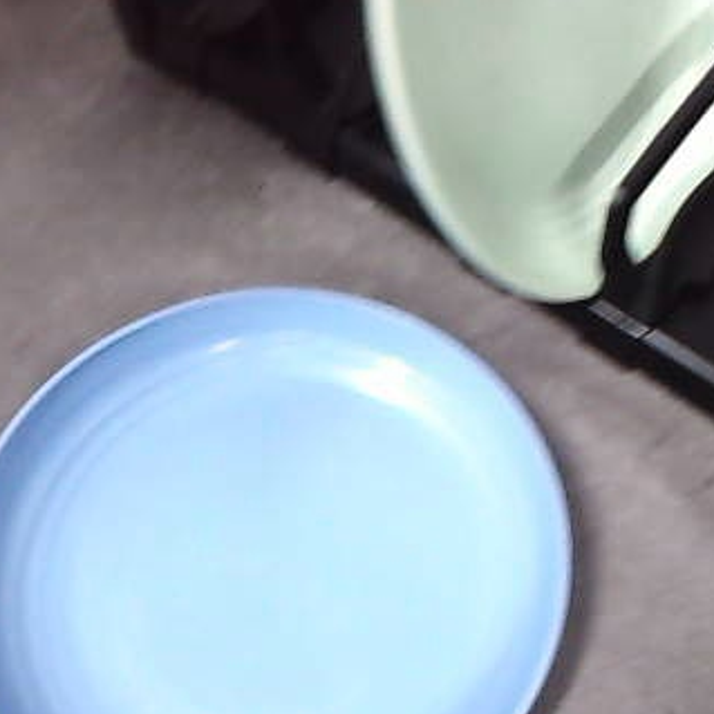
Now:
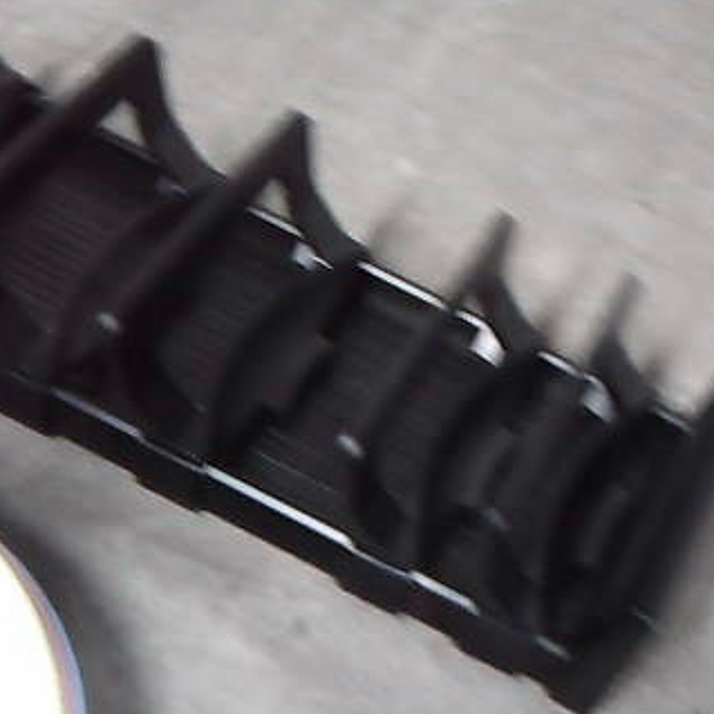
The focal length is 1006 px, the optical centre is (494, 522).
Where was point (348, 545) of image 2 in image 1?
out of view
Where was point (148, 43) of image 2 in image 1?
out of view
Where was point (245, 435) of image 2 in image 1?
[674, 303]
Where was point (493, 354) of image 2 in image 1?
out of view
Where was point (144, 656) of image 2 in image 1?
[585, 491]
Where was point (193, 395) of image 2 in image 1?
[645, 268]
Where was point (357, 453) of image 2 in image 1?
out of view
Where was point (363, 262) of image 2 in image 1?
out of view
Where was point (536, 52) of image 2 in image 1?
out of view
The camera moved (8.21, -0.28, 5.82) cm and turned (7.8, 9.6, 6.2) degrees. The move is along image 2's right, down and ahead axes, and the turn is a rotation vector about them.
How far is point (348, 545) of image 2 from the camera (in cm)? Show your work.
Same point in image 1: out of view, so can't triangulate
Estimated depth ≈ 32.1 cm
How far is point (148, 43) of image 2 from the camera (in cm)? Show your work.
Same point in image 1: out of view, so can't triangulate
Estimated depth ≈ 33.2 cm
